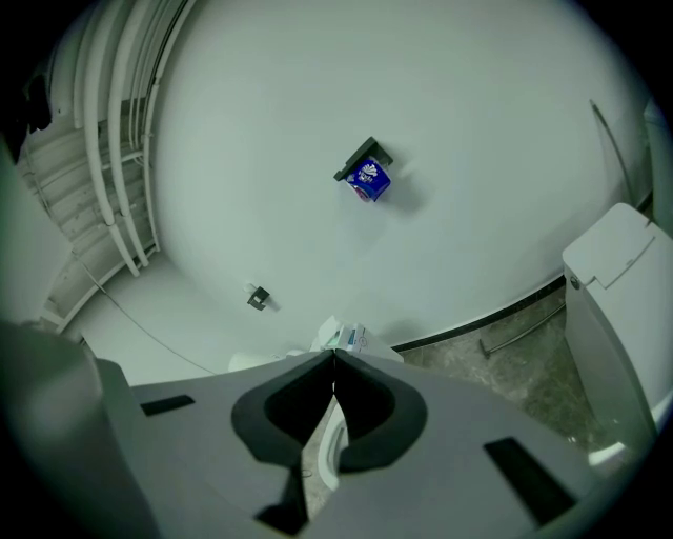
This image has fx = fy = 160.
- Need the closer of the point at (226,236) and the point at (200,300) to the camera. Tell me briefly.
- The point at (226,236), by the look of it.
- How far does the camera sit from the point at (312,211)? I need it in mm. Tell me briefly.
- It's about 659 millimeters away.
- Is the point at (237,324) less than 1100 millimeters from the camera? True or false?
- False.
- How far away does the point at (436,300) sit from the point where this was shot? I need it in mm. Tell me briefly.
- Around 733 millimeters.
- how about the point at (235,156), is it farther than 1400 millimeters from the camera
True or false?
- False.
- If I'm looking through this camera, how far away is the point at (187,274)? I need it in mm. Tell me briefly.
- I'd say 1638 millimeters.
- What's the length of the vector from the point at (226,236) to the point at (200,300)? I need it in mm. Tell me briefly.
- The distance is about 1470 millimeters.
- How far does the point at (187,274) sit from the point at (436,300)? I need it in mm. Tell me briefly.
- It comes to 2620 millimeters.
